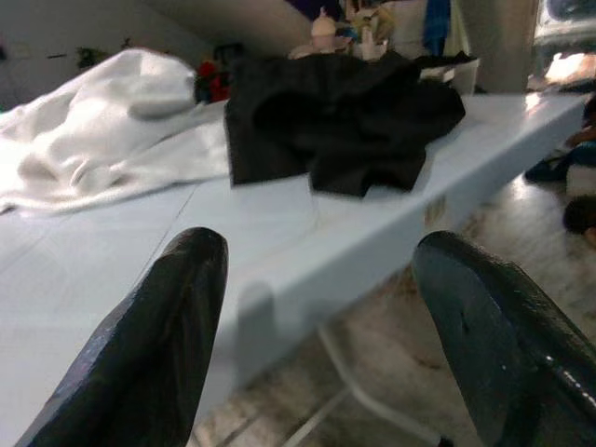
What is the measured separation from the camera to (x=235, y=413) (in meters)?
1.01

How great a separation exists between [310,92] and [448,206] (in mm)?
155

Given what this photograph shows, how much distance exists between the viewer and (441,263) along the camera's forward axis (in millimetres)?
88

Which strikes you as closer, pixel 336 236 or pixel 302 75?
pixel 336 236

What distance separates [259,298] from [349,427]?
34.23 inches

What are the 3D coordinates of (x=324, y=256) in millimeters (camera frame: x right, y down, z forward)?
(15, 20, 230)

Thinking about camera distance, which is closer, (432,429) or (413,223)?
(413,223)

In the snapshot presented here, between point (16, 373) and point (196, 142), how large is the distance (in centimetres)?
26.2

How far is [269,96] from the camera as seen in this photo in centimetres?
33.9

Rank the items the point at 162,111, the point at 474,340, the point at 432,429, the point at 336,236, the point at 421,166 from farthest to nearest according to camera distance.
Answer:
the point at 432,429 > the point at 162,111 > the point at 421,166 > the point at 336,236 > the point at 474,340

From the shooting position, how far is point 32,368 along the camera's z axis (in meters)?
0.18

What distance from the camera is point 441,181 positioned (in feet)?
0.98

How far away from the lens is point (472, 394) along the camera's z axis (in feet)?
0.25

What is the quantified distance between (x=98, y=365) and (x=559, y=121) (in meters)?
0.55

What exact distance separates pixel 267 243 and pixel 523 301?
189 millimetres

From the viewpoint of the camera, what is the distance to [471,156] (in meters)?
0.34

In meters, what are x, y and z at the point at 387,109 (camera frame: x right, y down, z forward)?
(0.084, -0.110, 0.364)

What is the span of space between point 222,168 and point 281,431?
80.5cm

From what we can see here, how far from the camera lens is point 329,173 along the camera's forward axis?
306mm

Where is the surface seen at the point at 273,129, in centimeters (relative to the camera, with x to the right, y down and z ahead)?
(-2.5, -8.6, 34.8)

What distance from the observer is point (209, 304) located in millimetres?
85

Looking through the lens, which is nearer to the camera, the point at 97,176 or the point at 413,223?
the point at 413,223

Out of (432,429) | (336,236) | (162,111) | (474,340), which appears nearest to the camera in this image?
(474,340)
